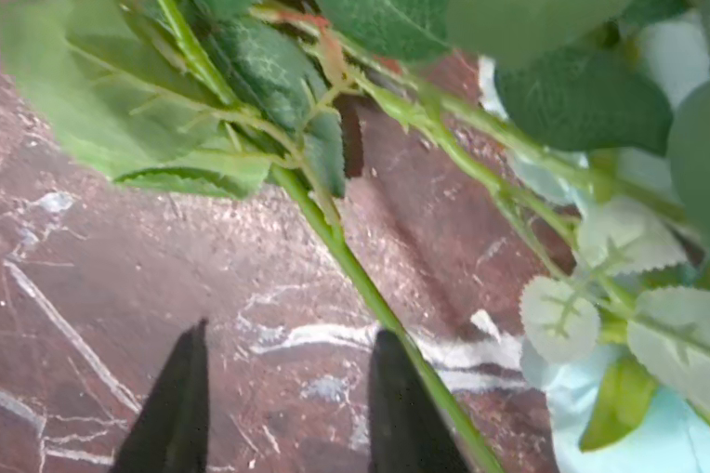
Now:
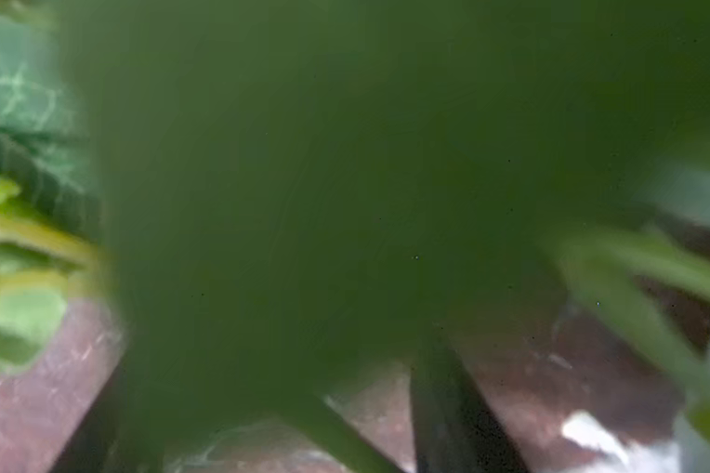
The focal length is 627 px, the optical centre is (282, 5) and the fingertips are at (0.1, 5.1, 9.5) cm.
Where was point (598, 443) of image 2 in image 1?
[487, 329]
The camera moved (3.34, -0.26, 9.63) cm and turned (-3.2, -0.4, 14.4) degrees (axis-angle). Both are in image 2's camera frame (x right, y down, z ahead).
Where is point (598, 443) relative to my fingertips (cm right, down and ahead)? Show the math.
Same point in image 1: (487, 329)
Lens distortion: small
With the camera's turn undone = (487, 329) rotated by (3.2, 0.4, -14.4) degrees = (555, 227)
Disparity in y = 227 - 443 = -216 px
Pixels from centre = 227 - 5 = 222 px
Depth = (focal length * move down - pixels from centre * move ahead) / disparity = (627 * (-0.26) - 222 * 9.63) / (-216) = (-163.02 - 2137.86) / (-216) = -2300.88 / (-216) = 10.7 cm
Right of the camera ~ 5.3 cm
Down from the camera ~ 7.0 cm
From the fingertips = (right, down, depth) - fingertips = (5.3, 7.0, 10.7) - (0.1, 5.1, 9.5) = (5.2, 1.9, 1.2) cm
Is that point where the fingertips would close? no
